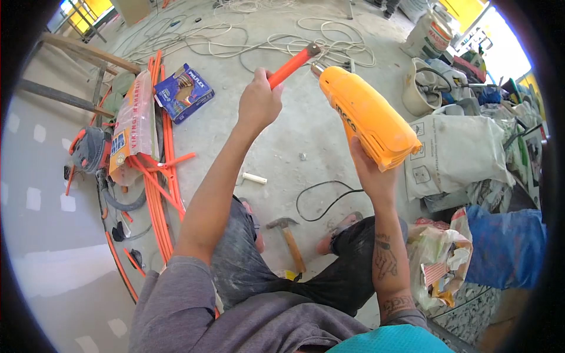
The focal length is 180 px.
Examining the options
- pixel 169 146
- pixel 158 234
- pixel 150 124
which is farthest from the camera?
pixel 169 146

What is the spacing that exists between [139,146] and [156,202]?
0.966 feet

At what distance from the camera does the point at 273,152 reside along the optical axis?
81.9cm

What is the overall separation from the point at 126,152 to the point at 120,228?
1.720 feet

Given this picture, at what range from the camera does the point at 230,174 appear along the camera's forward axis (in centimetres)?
30.4

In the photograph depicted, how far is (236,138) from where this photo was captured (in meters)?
0.295

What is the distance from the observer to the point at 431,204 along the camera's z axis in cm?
67.4

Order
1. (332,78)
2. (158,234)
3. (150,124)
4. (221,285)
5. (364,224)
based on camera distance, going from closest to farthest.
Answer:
(332,78)
(221,285)
(364,224)
(150,124)
(158,234)

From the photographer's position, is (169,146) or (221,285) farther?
(169,146)

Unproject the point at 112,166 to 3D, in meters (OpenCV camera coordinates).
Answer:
(-0.715, -0.071, 0.547)

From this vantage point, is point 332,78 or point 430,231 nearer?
point 332,78

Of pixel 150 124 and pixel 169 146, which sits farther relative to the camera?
pixel 169 146

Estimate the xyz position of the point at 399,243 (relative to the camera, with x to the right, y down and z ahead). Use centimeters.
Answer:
(22.4, 11.2, 26.2)

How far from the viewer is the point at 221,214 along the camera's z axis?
312 millimetres

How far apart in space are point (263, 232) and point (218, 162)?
56.0 centimetres

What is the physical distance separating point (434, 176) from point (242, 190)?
0.900m

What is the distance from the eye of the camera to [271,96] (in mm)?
303

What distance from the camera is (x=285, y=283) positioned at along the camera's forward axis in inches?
17.24

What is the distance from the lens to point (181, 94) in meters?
0.797

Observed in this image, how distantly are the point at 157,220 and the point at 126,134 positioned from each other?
0.426 m

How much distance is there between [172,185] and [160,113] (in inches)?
17.58

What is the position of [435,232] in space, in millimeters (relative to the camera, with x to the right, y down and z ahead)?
(454, 143, 353)

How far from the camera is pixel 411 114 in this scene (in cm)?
81.7
